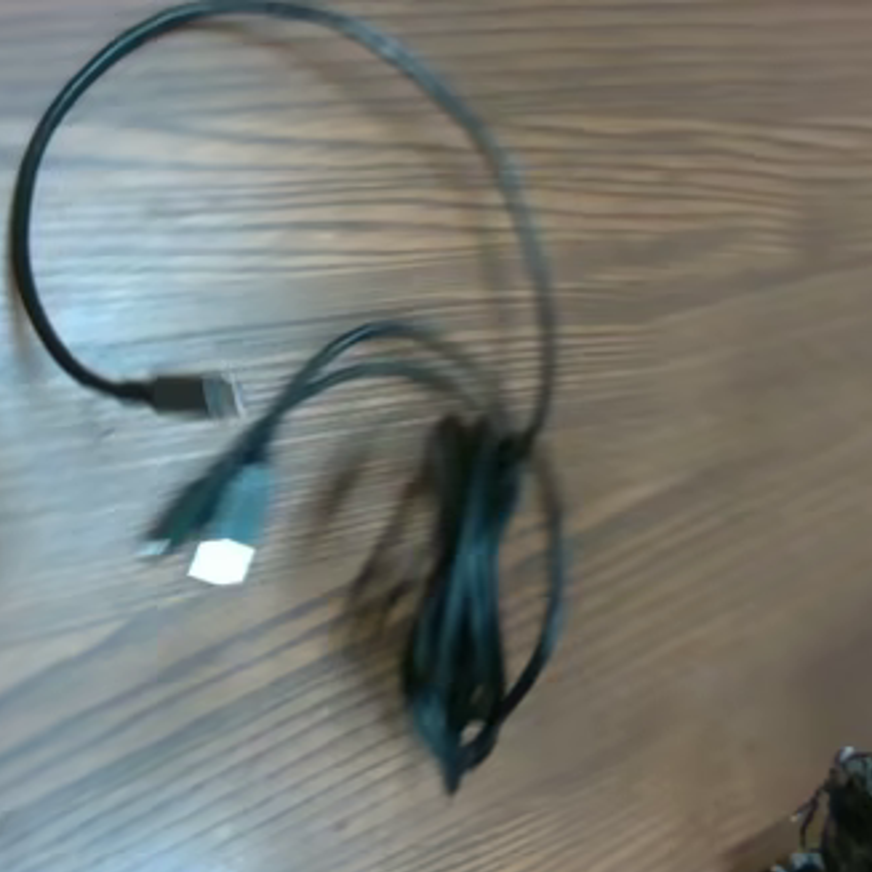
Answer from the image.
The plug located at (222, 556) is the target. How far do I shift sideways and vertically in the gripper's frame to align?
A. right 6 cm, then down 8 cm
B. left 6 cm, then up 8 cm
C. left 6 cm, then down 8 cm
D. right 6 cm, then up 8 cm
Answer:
C. left 6 cm, then down 8 cm
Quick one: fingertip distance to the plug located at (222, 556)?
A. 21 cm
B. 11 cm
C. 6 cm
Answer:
A. 21 cm
